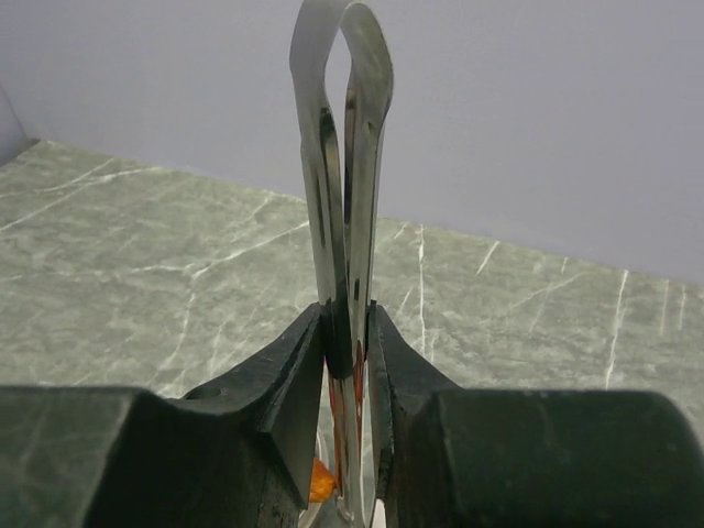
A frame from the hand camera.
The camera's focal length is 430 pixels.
1. Say whether the point at [144, 182] is located less than 700 mm from the camera that shot this. Return JSON.
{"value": true}
2. I need to know which of the point at [584, 305] and the point at [350, 117] is farther from the camera. Return JSON.
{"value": "point at [584, 305]"}
3. How far do you reckon the point at [491, 293] is from the point at [685, 425], in millimetres? Return JSON.
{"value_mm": 442}
